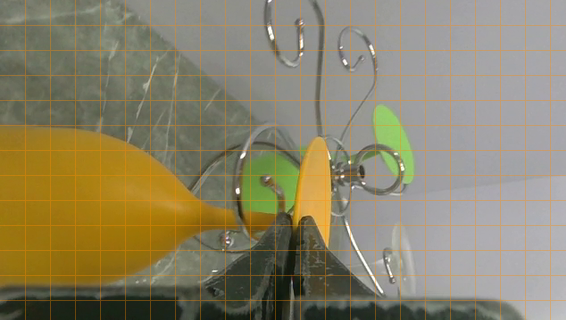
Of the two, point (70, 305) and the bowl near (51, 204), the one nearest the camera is point (70, 305).
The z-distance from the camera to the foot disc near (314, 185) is 0.163 m.
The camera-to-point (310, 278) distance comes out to 0.083 m.
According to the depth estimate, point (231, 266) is 0.092 m from the camera.
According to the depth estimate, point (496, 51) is 0.528 m from the camera.
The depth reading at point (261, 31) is 0.567 m.
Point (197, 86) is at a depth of 0.634 m.
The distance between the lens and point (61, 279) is 0.161 m.
